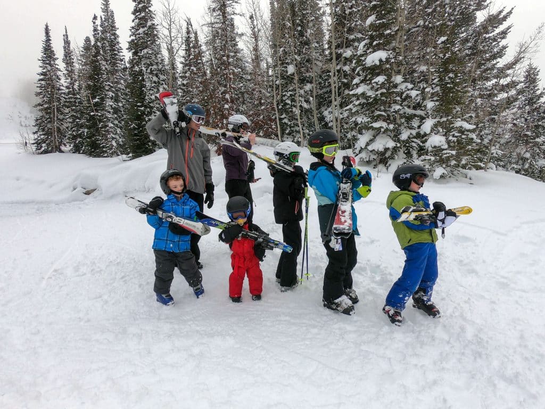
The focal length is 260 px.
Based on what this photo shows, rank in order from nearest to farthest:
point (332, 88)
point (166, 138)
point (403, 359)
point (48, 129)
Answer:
point (403, 359), point (166, 138), point (332, 88), point (48, 129)

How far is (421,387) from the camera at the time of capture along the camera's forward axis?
2.22 meters

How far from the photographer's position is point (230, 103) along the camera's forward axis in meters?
18.8

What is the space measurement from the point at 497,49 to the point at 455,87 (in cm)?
985

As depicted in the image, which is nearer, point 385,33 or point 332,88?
point 385,33

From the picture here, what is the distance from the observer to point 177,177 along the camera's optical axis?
3.47 m

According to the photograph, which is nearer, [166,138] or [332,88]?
[166,138]

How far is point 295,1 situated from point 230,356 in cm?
2529

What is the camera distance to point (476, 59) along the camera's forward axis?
1606cm

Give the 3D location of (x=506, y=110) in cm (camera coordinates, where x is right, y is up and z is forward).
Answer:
(1649, 661, 1820)

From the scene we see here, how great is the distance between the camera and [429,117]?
13070mm

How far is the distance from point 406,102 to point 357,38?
28.5ft

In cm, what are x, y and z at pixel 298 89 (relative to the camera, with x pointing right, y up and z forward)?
(203, 902, 2036)

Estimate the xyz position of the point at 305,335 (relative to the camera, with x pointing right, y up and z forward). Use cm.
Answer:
(37, -147, 291)

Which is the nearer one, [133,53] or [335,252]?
[335,252]

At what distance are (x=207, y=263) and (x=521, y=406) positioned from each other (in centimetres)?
422

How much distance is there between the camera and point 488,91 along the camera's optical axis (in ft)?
59.2

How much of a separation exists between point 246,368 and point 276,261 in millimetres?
2455

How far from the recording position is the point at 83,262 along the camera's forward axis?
482cm

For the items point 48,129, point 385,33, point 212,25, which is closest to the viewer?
point 385,33

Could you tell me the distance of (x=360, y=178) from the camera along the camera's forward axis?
126 inches

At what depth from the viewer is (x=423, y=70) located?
578 inches

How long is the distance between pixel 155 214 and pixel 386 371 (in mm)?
3053
